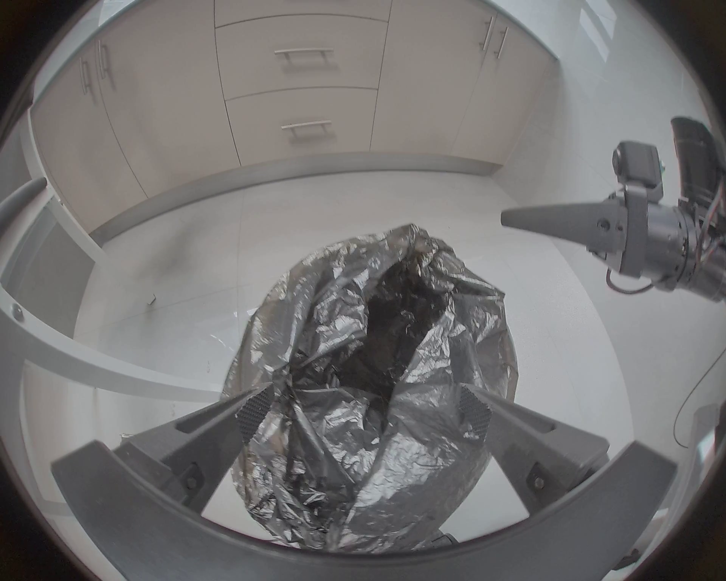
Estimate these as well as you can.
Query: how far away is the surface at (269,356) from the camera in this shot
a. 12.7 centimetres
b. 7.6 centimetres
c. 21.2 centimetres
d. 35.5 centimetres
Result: a
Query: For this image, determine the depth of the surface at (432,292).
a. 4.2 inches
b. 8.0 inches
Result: b
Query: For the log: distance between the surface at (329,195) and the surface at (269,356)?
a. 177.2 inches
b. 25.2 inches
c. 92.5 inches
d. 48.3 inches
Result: b
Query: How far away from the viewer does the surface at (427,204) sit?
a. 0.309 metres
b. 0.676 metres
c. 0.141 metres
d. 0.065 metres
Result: b
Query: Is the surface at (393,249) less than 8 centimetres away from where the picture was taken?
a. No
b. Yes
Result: a
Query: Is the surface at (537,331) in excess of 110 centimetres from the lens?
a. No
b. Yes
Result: a
